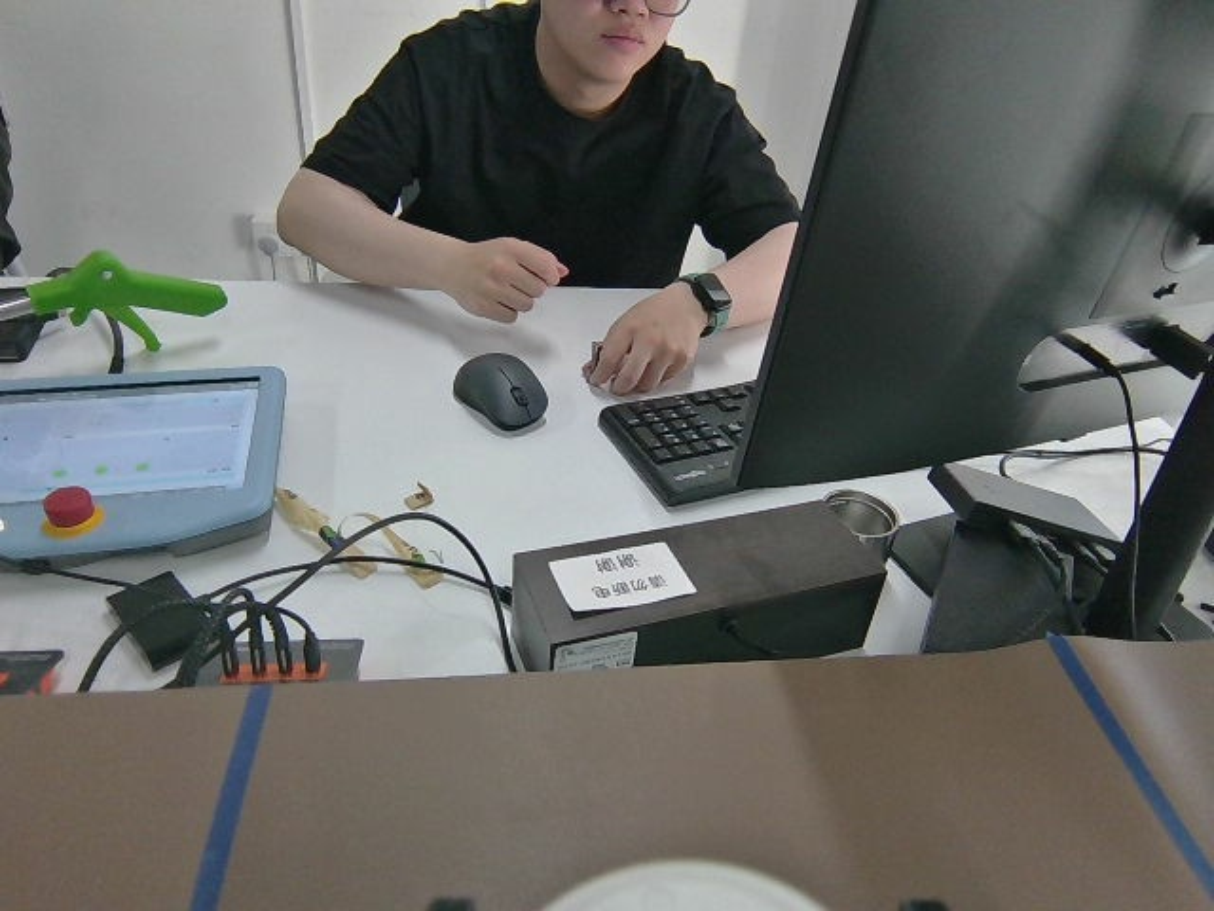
Prompt: After trading the spots of the mouse and the tablet, which way would the mouse have moved in the picture, left or right?
A) right
B) left
Response: B)

Prompt: Seen from the camera, does reaching the mouse from its right put the hand between the tablet and the mouse?
A) yes
B) no
Response: B)

